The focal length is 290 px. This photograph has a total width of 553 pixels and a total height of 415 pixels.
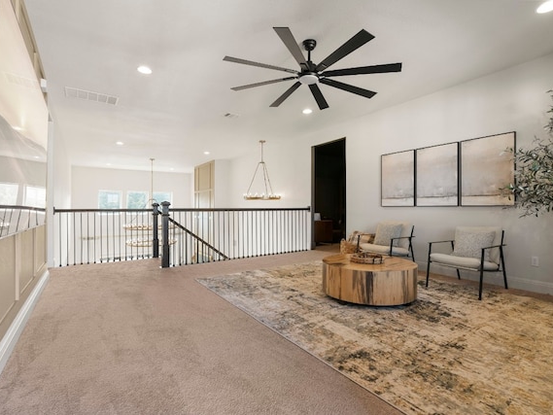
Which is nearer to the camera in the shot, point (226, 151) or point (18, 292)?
point (18, 292)

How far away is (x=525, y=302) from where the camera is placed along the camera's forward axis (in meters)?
3.18

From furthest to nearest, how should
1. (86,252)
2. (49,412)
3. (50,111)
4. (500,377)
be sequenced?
(86,252) > (50,111) > (500,377) > (49,412)

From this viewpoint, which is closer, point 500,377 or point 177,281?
point 500,377

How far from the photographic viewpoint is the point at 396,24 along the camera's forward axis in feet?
9.52

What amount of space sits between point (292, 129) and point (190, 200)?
8794mm

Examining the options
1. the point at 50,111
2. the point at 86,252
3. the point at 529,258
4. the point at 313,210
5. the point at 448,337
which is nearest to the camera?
the point at 448,337

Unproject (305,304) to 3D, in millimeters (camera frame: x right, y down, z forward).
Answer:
(312, 1045, 3113)

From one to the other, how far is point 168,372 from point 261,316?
1089mm

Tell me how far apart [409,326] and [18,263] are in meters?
3.46

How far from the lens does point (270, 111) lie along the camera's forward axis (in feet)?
17.9

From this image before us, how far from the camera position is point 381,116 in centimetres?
544

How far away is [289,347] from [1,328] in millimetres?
2008

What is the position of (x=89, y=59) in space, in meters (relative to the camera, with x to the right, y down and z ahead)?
(-2.26, -1.79, 3.51)

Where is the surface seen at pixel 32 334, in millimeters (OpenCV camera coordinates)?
(-2009, 1048, 2385)

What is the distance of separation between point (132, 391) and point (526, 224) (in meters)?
4.58

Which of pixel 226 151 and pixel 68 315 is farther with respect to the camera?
pixel 226 151

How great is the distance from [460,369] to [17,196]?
303 cm

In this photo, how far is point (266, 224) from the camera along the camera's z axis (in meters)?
8.92

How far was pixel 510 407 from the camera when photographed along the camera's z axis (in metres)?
1.53

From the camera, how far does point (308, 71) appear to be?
9.66 ft

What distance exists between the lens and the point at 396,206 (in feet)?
17.0

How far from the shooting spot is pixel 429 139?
470 centimetres
